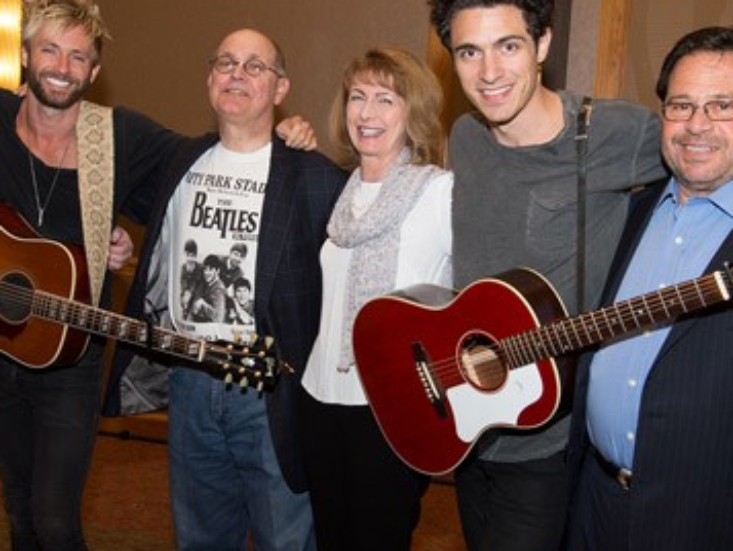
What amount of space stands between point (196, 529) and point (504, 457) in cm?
87

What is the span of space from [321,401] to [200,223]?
1.70ft

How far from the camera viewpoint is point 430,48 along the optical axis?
6102 mm

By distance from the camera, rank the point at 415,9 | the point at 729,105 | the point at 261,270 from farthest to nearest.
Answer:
the point at 415,9
the point at 261,270
the point at 729,105

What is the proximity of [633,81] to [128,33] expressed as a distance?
104 inches

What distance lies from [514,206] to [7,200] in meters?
1.33

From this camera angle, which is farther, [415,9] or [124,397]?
[415,9]

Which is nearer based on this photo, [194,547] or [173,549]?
[194,547]

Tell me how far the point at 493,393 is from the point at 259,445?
25.4 inches

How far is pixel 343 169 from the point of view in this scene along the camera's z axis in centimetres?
289

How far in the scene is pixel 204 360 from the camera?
2677mm

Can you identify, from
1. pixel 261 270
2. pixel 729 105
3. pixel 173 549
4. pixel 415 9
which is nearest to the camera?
pixel 729 105

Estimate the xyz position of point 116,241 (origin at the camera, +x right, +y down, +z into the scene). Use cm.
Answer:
(-65, -9, 305)

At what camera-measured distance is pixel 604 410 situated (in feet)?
7.36

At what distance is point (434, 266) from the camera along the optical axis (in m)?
2.64

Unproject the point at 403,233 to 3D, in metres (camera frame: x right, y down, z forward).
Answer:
(0.08, -0.09, 2.61)

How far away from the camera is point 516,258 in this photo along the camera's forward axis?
2444 mm

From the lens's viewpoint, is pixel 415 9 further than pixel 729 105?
Yes

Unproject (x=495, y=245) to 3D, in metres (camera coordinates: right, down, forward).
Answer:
(0.26, -0.06, 2.46)

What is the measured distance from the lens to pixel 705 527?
210 centimetres

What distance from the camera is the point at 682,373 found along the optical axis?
2.09 m

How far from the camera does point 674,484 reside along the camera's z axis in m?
2.10

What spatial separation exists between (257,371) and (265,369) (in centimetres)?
2
